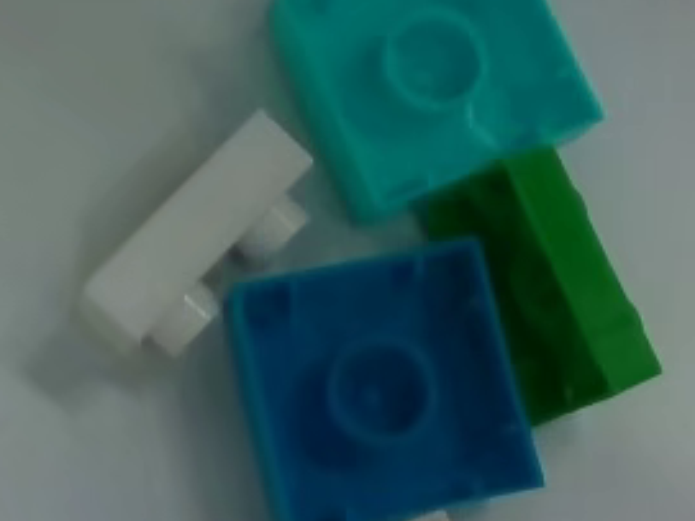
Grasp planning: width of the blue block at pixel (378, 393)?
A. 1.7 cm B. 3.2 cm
B.

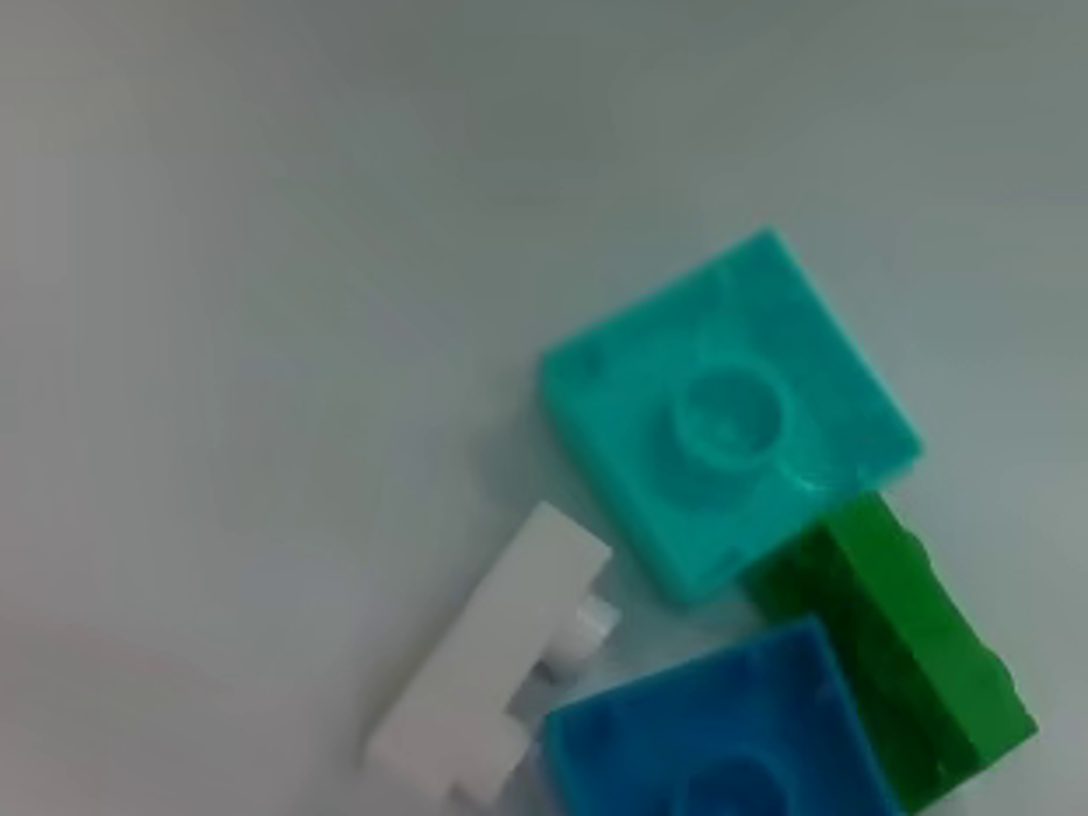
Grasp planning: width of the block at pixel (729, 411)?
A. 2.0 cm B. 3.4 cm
B.

